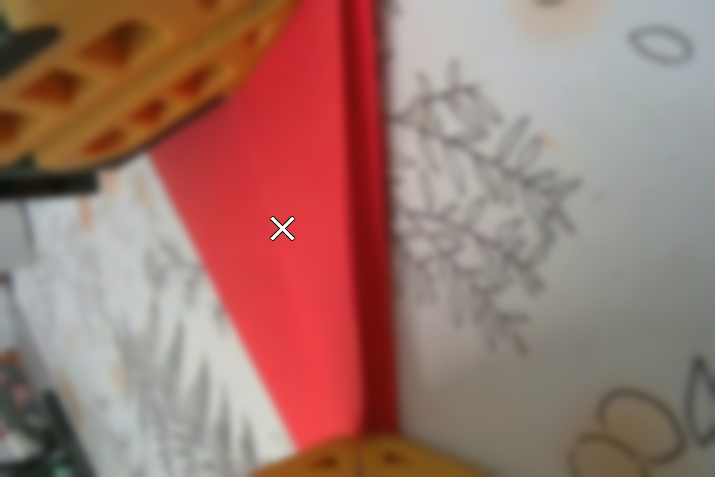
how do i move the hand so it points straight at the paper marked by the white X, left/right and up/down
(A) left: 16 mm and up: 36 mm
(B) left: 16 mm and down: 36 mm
A
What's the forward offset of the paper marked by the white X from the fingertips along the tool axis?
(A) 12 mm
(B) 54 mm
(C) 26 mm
C
